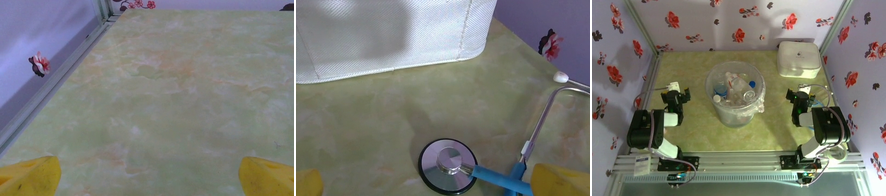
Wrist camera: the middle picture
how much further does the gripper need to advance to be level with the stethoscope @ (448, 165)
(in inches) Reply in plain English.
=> The fingertips would draw level with the stethoscope @ (448, 165) after a forward move of 1.9 inches.
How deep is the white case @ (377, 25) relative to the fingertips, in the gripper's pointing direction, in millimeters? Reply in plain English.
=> The white case @ (377, 25) lies ahead of the gripper tips, along the gripper axis, by 120 millimeters.
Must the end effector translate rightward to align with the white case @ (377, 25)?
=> No.
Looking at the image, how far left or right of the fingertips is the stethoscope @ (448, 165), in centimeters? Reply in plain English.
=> Measured sideways from the fingers, the position of the stethoscope @ (448, 165) is 1.8 centimeters to the right.
